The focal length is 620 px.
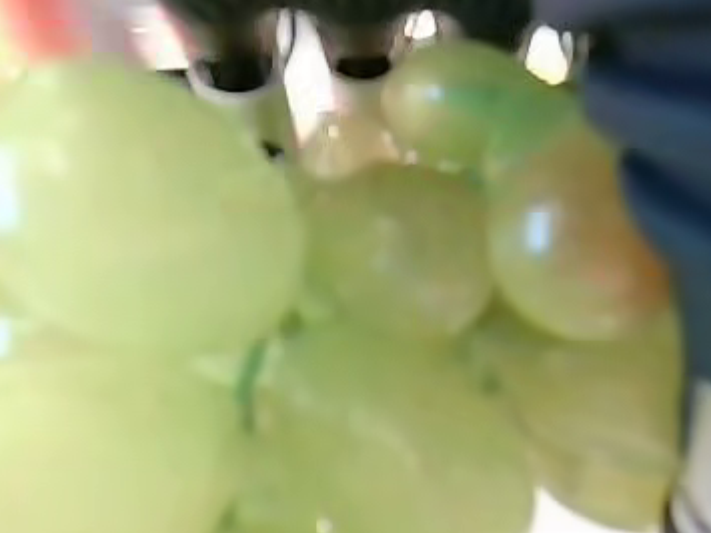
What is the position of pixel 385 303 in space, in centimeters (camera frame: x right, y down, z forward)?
(0.4, 0.5, 8.8)

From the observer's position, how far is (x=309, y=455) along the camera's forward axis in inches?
3.63

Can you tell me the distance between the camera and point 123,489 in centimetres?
8.6

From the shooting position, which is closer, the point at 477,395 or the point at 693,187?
the point at 693,187

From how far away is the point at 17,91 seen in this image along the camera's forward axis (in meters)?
0.073

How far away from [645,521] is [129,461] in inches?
3.12

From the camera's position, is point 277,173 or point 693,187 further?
point 277,173

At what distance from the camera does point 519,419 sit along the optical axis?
9.2 centimetres

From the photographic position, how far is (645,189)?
6.4 cm

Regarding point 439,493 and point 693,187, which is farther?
point 439,493

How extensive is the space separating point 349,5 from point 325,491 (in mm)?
69

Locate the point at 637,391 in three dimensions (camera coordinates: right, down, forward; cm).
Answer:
(3.9, 1.7, 8.2)

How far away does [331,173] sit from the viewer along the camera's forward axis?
0.331 feet

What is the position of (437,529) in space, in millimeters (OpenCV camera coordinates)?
(12, 39, 88)

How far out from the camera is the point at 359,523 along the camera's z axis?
0.094 metres

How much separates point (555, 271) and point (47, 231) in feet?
0.192

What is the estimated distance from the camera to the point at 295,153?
12.1 cm

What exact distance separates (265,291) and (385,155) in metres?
0.038

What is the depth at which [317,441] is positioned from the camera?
0.091 metres

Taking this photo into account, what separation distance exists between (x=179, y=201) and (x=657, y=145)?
0.053 meters
